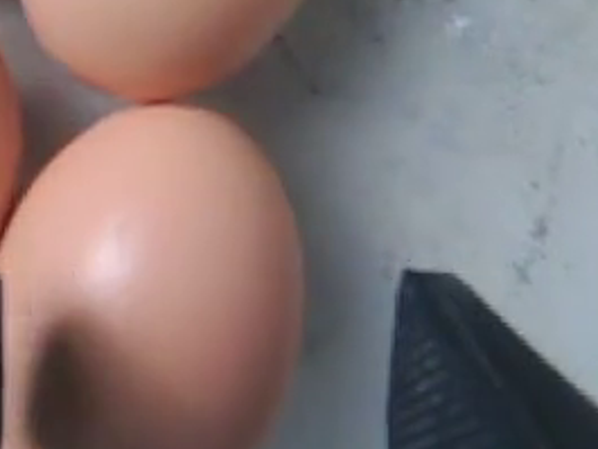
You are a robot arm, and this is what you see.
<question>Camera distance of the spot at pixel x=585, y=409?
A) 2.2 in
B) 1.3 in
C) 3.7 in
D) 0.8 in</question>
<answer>C</answer>
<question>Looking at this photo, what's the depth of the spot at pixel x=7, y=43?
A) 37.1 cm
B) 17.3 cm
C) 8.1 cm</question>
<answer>B</answer>
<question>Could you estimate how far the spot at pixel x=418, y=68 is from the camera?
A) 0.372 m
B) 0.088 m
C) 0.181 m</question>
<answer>C</answer>
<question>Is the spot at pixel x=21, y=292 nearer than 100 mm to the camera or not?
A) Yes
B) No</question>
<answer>B</answer>
